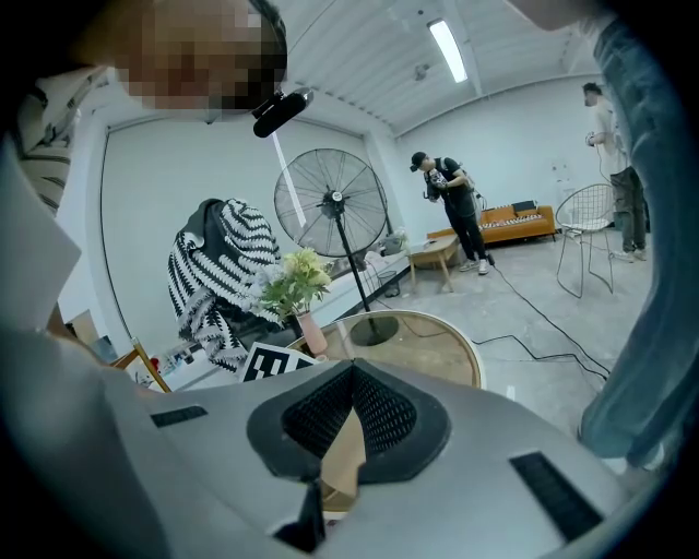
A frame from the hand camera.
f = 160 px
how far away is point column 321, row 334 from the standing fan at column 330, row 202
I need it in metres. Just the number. 0.87
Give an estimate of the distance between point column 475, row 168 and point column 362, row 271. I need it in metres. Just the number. 2.79
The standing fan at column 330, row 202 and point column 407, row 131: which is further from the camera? point column 407, row 131
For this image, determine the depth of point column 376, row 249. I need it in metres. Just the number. 2.40
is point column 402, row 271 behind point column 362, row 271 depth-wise yes
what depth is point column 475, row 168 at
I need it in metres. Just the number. 2.16
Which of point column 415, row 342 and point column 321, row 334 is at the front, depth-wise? point column 415, row 342
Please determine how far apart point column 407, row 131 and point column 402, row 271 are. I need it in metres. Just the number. 2.95
